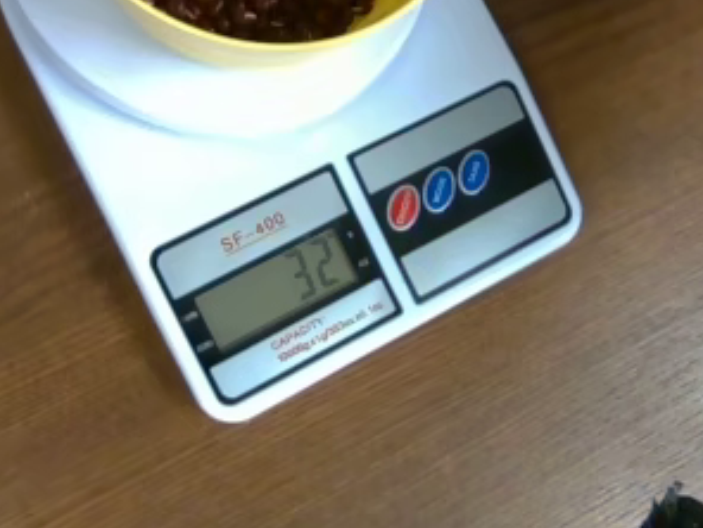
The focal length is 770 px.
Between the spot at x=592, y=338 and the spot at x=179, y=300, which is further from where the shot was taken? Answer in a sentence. Of the spot at x=179, y=300 and the spot at x=592, y=338, the more remote from the camera is the spot at x=592, y=338.
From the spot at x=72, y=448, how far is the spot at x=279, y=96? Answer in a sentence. Measured point to point, the spot at x=72, y=448 and the spot at x=279, y=96 are 5.2 inches apart.
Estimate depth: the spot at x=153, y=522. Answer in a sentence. The spot at x=153, y=522 appears at a camera distance of 9.9 inches.
